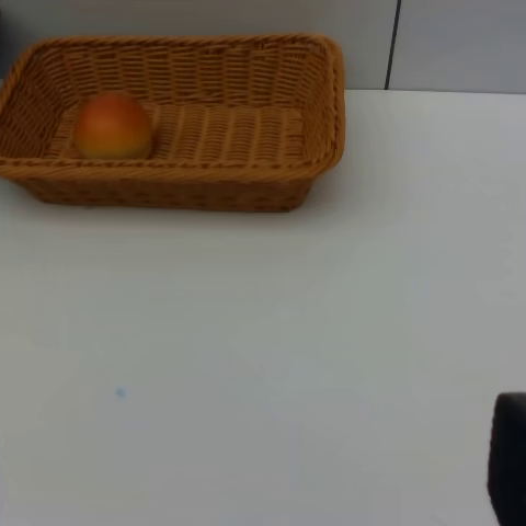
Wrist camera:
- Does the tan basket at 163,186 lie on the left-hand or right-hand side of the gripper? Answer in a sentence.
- To reach the tan basket at 163,186, the hand has to go left.
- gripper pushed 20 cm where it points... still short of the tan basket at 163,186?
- yes
